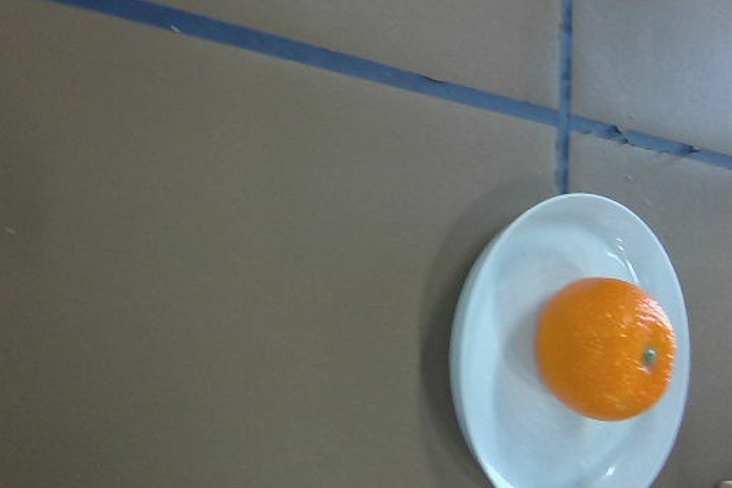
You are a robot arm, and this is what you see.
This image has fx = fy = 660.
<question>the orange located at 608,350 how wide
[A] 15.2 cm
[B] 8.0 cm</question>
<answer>[B]</answer>
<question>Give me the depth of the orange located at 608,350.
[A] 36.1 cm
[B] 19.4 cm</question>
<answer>[A]</answer>
